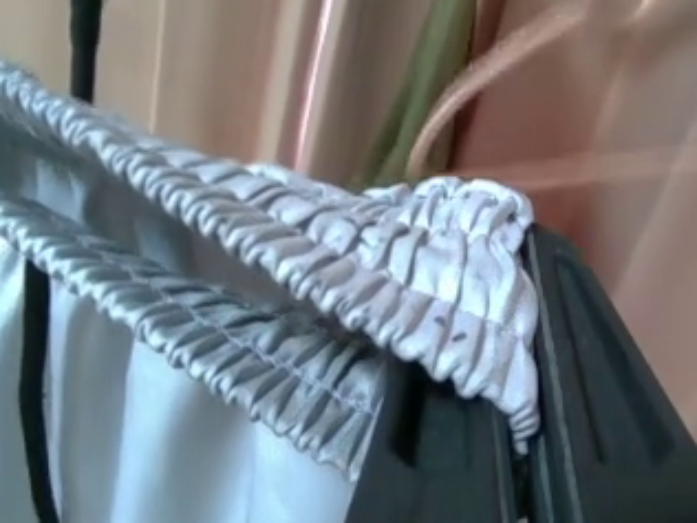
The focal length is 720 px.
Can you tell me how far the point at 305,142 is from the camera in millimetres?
709

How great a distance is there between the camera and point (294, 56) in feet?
2.223

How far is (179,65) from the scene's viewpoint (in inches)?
27.80

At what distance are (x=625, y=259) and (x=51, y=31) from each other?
0.669 meters

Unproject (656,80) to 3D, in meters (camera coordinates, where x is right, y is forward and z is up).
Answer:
(0.221, 0.494, 0.130)

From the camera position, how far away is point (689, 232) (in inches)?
20.55

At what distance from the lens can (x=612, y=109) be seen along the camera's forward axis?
0.521 metres

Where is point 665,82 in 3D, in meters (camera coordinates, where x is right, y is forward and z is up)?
(0.226, 0.491, 0.128)

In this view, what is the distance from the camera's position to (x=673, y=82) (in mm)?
487

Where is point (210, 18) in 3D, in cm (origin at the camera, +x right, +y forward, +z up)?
(-12.2, 68.5, 22.1)

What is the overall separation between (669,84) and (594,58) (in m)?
0.058

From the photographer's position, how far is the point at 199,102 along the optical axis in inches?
28.66

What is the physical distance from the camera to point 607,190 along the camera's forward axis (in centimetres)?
54.8

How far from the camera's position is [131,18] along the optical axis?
71.9 centimetres
